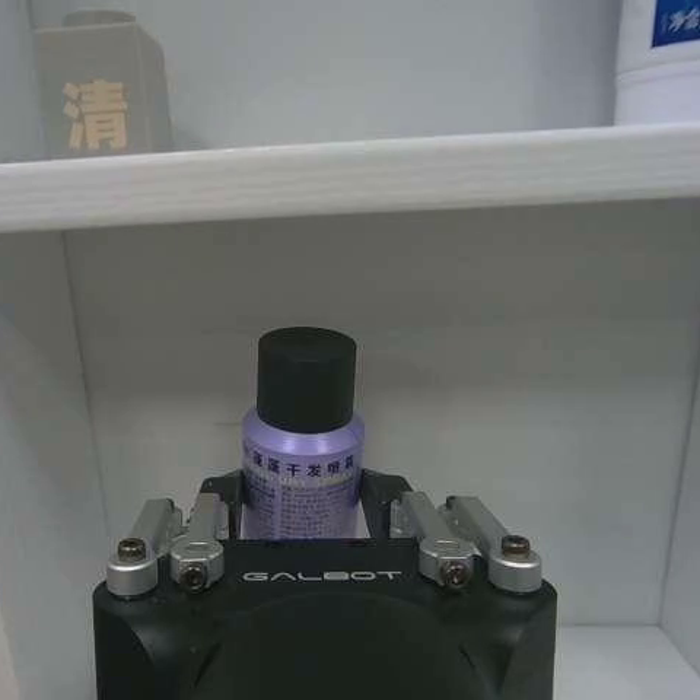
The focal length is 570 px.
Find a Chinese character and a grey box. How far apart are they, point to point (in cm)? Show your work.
Chinese character: at (98, 105), depth: about 16.0 cm
Grey box: at (101, 66), depth: about 15.6 cm
Gap in the image plane: about 1.0 cm
Depth gap = 16.0 - 15.6 = 0.4 cm
Distance = sqrt(gap in the image plane^2 + depth gap^2) = sqrt(1.0^2 + 0.4^2) = 1.1 cm
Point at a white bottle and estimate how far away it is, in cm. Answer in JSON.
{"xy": [677, 44], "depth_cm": 16.0}
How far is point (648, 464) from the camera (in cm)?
23.7
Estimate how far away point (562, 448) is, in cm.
23.7
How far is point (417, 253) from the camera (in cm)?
21.9
